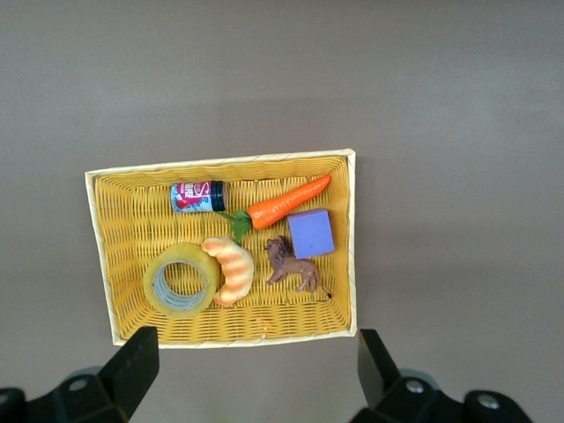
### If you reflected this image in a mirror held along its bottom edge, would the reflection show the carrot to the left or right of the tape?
Right.

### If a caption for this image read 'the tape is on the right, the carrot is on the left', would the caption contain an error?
Yes.

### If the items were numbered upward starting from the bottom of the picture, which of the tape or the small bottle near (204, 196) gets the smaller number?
The tape.

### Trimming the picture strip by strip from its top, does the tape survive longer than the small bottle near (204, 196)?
Yes.

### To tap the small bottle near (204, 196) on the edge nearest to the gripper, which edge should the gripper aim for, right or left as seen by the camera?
Right.

